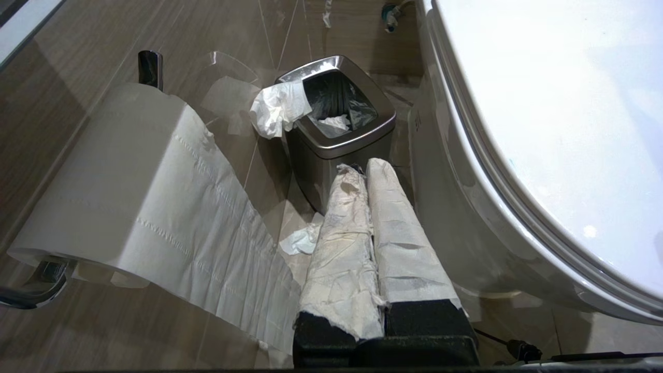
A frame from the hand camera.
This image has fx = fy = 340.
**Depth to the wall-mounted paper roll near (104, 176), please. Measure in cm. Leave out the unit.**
17.1

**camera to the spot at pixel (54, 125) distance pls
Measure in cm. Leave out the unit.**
22.5

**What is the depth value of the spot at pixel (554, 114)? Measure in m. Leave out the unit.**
0.394

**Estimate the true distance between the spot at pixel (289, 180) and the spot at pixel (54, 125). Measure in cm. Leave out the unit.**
70.3

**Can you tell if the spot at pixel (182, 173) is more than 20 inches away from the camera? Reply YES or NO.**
NO.

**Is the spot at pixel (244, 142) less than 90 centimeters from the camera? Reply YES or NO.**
YES.

